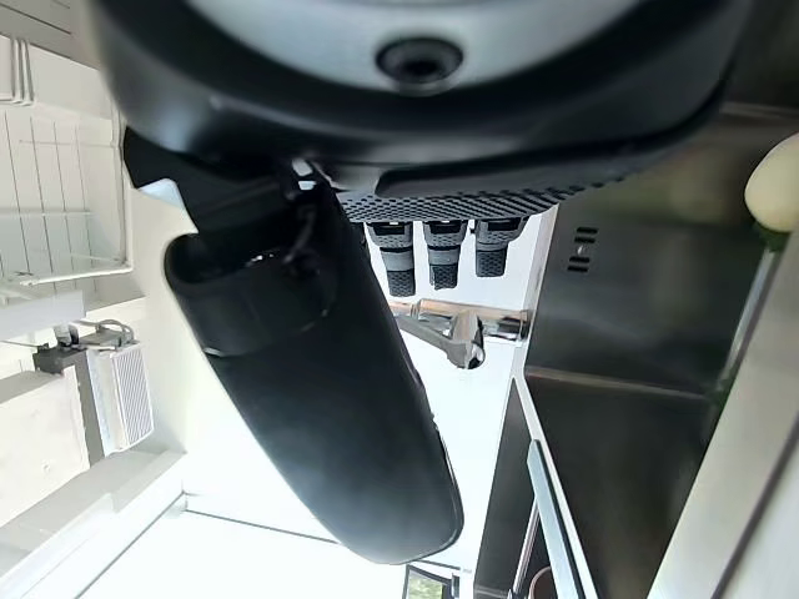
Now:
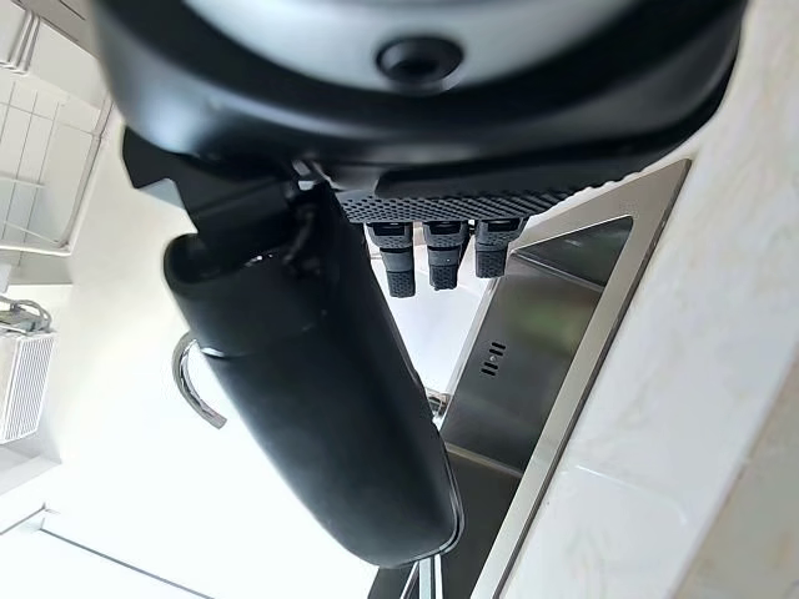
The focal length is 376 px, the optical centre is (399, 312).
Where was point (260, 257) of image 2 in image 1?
on the gripper
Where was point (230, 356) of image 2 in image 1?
on the gripper
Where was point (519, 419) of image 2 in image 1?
[631, 320]
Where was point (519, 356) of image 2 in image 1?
[617, 237]
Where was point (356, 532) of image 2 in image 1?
on the gripper
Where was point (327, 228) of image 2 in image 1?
on the gripper
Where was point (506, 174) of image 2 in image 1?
on the gripper
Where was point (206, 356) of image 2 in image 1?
on the gripper
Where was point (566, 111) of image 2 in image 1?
on the gripper
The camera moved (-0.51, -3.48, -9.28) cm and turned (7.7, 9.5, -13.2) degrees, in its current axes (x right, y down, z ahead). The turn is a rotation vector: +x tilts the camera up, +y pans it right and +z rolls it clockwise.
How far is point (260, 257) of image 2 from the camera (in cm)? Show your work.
Match in image 1: it moves with the camera, so can't triangulate
Depth by eye: about 5.6 cm
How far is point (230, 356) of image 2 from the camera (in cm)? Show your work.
Match in image 1: it moves with the camera, so can't triangulate
Depth by eye: about 6.0 cm
